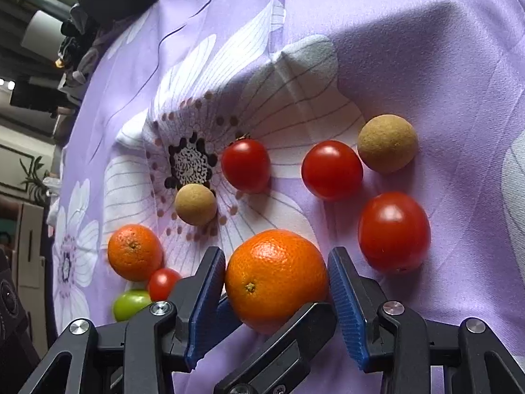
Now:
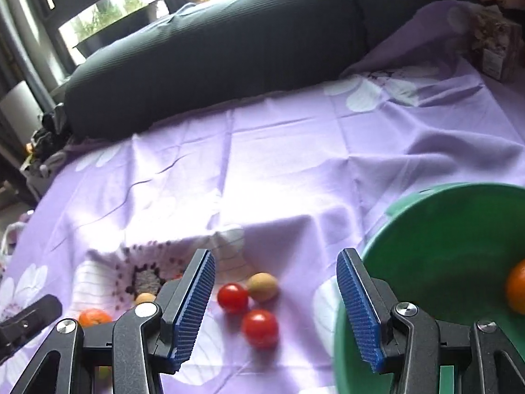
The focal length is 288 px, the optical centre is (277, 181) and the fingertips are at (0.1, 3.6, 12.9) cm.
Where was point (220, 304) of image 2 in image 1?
[309, 184]
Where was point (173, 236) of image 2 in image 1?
[216, 82]
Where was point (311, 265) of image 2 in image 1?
[482, 96]
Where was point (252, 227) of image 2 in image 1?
[348, 32]
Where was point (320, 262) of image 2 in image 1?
[498, 87]
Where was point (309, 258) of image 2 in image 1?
[472, 81]
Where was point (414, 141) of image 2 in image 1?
out of view
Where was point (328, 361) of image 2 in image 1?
out of view
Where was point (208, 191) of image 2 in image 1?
[261, 7]
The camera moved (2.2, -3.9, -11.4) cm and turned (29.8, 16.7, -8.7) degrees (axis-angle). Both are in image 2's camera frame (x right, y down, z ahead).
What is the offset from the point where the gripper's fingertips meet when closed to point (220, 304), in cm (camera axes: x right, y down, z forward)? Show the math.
Same point in image 1: (309, 184)
Lens distortion: too large to triangulate
Estimated depth ≈ 22.3 cm
Right of the camera ≈ -4.8 cm
Down from the camera ≈ 10.3 cm
From the fingertips = (right, down, depth) - fingertips = (-4.8, 10.3, 22.3) - (0.1, 3.6, 12.9) = (-4.9, 6.7, 9.4) cm
Would the fingertips close on that exact spot? no
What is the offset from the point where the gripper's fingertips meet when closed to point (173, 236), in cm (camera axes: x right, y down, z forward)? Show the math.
Same point in image 1: (216, 82)
Lens distortion: too large to triangulate
Estimated depth ≈ 27.2 cm
Right of the camera ≈ -10.5 cm
Down from the camera ≈ 5.6 cm
From the fingertips = (right, down, depth) - fingertips = (-10.5, 5.6, 27.2) - (0.1, 3.6, 12.9) = (-10.6, 2.0, 14.3) cm
Would the fingertips close on that exact spot? no
